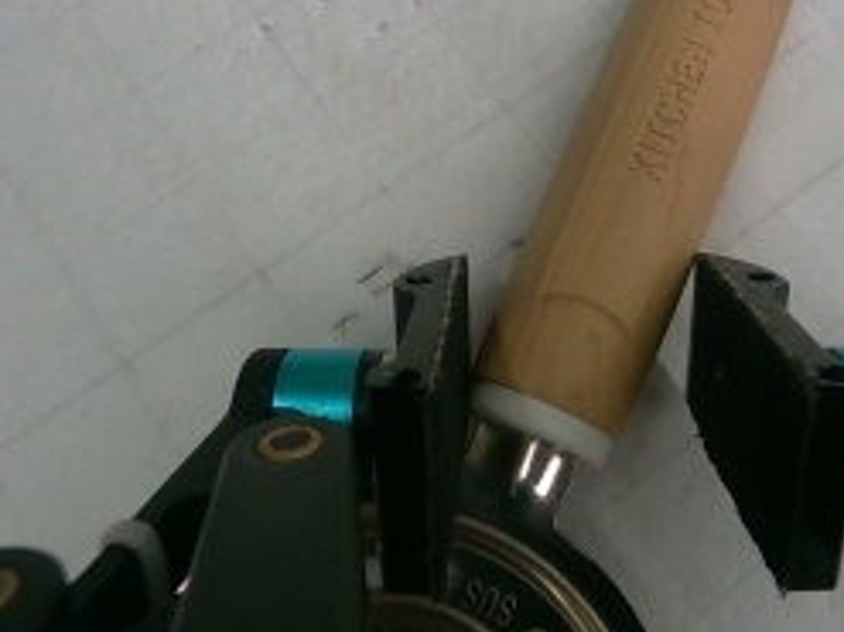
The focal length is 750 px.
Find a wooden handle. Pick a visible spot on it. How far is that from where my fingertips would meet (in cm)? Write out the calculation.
Where the fingertips would meet: at (563, 332), depth ≈ 11.2 cm
Wooden handle: at (572, 339), depth ≈ 9.5 cm
Ahead = object depth − fingertip depth = 9.5 − 11.2 = -1.7 cm
Right of the fingertips ≈ 0.0 cm
Down from the fingertips ≈ 0.0 cm
Distance = √(ahead² + right² + down²) = √((-1.7)² + 0.0² + 0.0²) = 1.7 cm
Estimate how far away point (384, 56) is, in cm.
12.3
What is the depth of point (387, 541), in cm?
6.8
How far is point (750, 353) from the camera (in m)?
0.078
